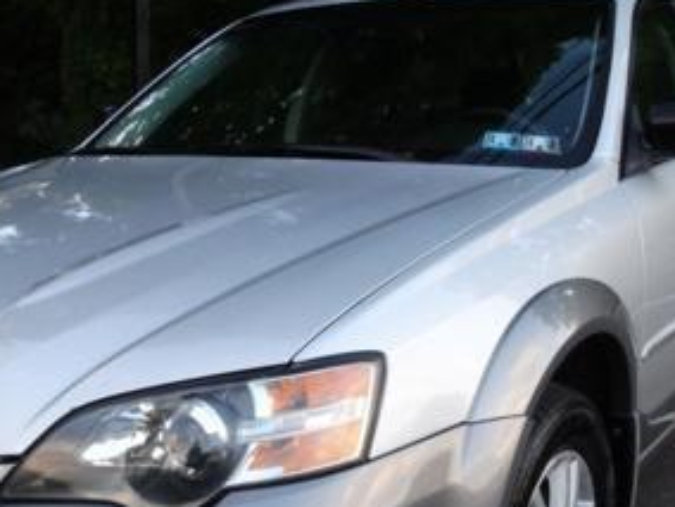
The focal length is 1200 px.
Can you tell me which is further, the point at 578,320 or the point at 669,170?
the point at 669,170

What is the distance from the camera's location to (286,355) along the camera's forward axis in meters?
1.91

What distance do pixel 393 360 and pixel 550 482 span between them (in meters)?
0.61

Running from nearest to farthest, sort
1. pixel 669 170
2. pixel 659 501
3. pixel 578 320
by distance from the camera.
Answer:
pixel 578 320 → pixel 669 170 → pixel 659 501

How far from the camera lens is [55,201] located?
9.35ft

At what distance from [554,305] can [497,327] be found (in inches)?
9.2

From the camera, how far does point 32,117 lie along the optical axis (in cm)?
1351

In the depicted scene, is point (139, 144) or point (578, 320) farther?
point (139, 144)

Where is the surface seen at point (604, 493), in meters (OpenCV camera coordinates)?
(0.57, 0.52, 2.62)

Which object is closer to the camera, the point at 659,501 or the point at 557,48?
the point at 557,48

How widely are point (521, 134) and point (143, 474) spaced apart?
1546 millimetres

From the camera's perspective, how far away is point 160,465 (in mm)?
1810

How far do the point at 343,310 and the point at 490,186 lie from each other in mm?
782

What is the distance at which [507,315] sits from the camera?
2.25m

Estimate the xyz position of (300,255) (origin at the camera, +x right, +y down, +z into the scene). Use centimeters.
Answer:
(-7, 0, 225)

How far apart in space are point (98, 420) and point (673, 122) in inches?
69.1

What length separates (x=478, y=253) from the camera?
2308 mm

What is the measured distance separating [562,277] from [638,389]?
1.72 ft

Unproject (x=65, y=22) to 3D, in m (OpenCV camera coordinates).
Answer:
(-2.79, -2.36, 12.21)

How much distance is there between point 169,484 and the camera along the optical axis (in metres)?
1.80

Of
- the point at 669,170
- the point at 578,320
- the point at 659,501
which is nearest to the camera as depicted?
the point at 578,320

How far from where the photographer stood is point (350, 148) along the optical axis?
122 inches

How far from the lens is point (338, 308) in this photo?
6.63 ft
